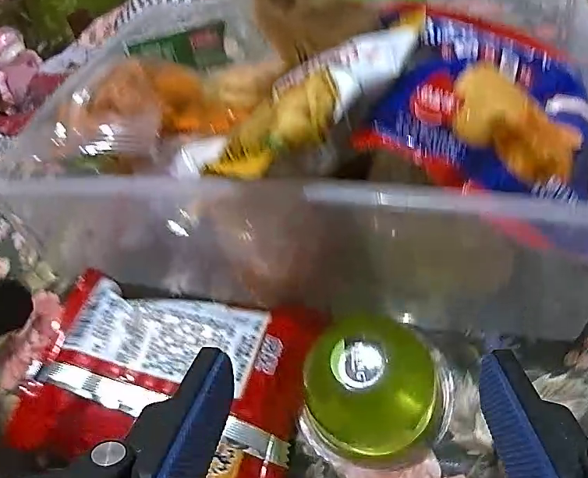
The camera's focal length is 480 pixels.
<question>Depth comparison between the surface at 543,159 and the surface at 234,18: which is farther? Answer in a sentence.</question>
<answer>I'd go with the surface at 234,18.</answer>
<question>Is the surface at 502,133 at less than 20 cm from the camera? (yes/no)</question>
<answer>yes</answer>
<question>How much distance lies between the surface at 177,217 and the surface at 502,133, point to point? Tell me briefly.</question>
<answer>About 10.4 cm apart.</answer>
